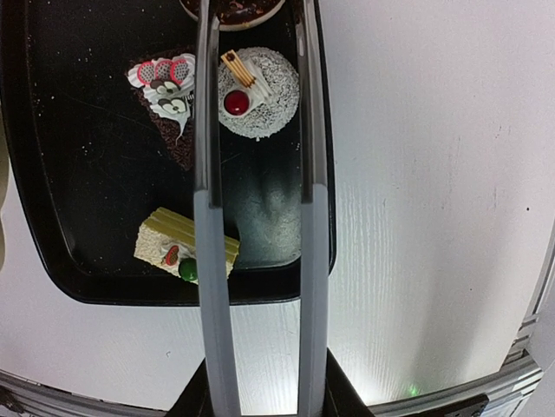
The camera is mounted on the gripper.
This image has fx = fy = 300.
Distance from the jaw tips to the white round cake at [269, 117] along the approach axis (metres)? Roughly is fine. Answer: approx. 0.10 m
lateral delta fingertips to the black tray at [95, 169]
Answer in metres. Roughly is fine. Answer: 0.13 m left
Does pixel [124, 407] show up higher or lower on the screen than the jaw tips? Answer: lower
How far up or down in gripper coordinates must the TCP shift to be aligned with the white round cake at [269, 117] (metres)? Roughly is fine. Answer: 0.06 m up
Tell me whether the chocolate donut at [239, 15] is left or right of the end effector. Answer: left
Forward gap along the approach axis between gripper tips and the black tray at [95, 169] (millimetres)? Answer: approx. 132 mm
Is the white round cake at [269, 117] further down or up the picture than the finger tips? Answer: up
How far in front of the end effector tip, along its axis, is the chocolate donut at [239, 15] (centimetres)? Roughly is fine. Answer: approx. 11 cm
